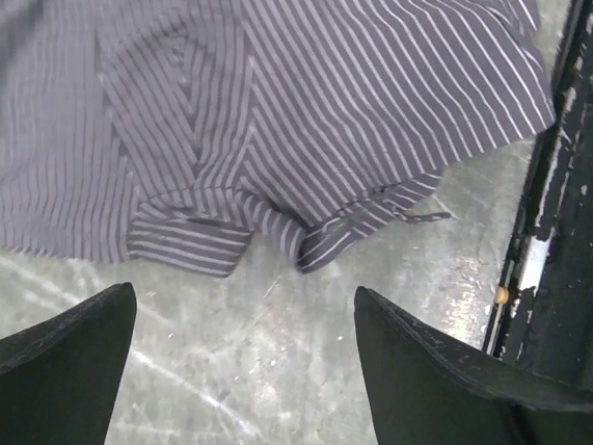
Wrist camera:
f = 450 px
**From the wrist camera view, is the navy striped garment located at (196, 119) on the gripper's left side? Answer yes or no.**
yes

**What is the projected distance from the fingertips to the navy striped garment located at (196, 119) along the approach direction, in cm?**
About 15.5 cm, forward only.

